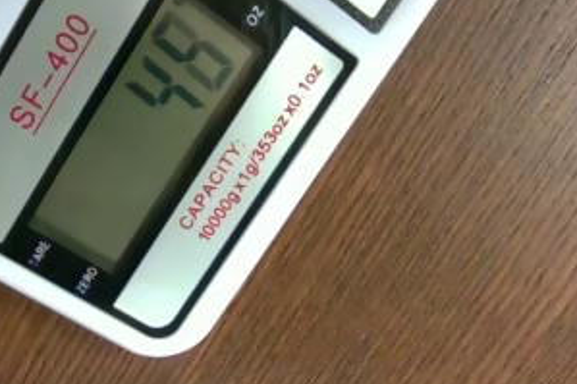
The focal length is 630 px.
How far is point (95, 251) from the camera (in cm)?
12.3
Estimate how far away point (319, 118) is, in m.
0.122
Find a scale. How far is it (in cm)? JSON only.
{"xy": [76, 93], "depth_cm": 11.5}
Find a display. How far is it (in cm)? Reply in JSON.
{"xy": [178, 82], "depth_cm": 11.7}
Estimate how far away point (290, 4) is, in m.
0.116
